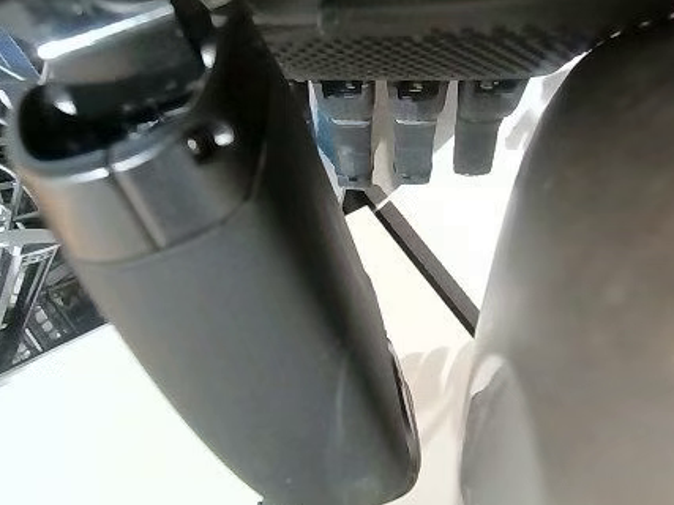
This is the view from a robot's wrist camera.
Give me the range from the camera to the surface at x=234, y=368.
Approx. 6.4 centimetres
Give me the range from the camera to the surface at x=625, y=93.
Approx. 10.3 centimetres
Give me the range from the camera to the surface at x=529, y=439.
Approx. 10.0 centimetres
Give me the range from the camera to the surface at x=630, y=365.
Approx. 8.0 centimetres
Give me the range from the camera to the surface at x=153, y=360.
Approx. 6.4 centimetres
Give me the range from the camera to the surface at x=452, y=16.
Approx. 7.7 centimetres
